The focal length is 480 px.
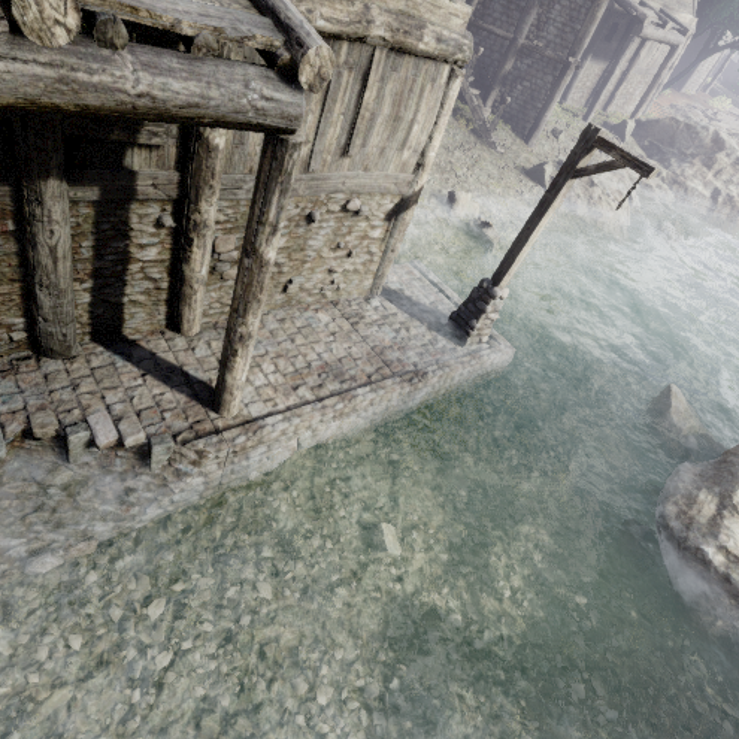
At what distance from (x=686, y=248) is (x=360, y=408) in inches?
883

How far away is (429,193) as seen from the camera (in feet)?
56.6

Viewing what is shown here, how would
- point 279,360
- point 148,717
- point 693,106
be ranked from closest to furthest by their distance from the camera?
1. point 148,717
2. point 279,360
3. point 693,106

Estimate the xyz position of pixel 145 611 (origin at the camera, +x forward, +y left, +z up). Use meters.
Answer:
(6.50, 3.11, -3.33)

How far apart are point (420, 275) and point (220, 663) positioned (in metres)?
10.3

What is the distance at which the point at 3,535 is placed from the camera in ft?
20.7

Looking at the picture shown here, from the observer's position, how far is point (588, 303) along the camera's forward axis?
666 inches

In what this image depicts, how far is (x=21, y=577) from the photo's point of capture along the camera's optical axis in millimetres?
6230

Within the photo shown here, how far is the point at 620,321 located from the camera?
16919 mm

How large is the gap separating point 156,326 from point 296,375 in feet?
8.86

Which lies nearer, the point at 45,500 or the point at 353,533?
the point at 45,500

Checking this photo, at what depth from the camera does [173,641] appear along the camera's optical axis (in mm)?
6404

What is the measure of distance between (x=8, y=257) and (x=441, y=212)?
13705mm

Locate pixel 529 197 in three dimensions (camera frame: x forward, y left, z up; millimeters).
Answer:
(20090, -6557, 7148)

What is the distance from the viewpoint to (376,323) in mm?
11118

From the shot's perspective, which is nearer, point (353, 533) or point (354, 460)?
point (353, 533)

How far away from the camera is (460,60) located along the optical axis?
27.4ft

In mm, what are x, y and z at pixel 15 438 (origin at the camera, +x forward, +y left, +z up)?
(6267, 4865, -938)

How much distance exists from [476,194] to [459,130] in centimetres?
397

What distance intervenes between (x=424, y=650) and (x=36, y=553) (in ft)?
19.0

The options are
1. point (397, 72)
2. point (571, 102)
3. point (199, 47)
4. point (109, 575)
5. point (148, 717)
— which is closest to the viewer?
point (199, 47)

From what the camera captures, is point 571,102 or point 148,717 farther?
point 571,102

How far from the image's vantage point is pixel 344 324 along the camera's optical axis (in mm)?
10622
